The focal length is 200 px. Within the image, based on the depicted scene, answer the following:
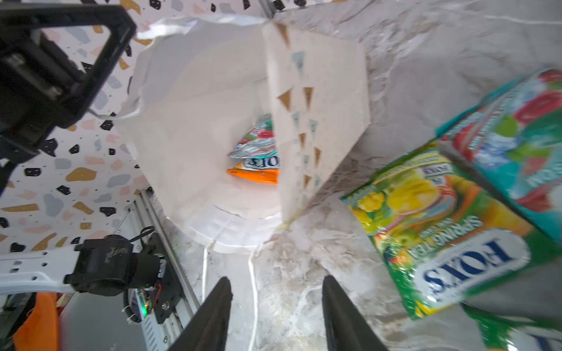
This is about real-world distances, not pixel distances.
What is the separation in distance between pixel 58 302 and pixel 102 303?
0.914 feet

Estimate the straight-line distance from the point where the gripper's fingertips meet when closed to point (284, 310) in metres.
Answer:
0.225

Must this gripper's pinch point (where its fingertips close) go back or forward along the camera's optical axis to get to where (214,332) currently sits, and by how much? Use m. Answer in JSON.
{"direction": "back", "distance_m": 0.024}

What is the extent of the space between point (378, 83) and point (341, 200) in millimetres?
212

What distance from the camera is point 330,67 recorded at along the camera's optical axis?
0.160 m

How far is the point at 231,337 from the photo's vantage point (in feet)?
0.990

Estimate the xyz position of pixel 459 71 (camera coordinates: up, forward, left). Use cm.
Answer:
(14.1, 28.6, -26.6)

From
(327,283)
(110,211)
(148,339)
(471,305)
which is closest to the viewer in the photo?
(327,283)

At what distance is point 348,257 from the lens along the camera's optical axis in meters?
0.264

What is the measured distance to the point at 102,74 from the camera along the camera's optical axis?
0.477 ft

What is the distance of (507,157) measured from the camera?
198mm

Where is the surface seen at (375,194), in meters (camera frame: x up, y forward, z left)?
(-0.024, 0.247, -0.124)

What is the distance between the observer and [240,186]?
0.998ft

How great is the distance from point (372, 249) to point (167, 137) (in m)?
0.289

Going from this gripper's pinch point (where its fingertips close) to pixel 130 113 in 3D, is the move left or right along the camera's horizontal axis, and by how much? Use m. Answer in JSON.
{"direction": "left", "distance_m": 0.124}

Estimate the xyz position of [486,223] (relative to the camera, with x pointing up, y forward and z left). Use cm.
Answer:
(-4.4, 19.0, -20.3)

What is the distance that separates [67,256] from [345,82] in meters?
0.480

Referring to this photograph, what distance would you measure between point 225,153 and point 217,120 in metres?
0.050

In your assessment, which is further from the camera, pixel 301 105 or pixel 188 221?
pixel 188 221

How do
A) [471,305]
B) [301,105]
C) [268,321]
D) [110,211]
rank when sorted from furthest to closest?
[110,211] → [268,321] → [471,305] → [301,105]

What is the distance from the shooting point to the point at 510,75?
9.94 inches

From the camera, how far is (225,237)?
22.1 cm

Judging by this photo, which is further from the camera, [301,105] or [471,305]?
[471,305]

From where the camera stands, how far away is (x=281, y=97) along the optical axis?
10.4 cm

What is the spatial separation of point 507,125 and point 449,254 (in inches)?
5.50

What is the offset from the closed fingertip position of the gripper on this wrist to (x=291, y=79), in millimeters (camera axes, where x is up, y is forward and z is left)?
(100, 16, -9)
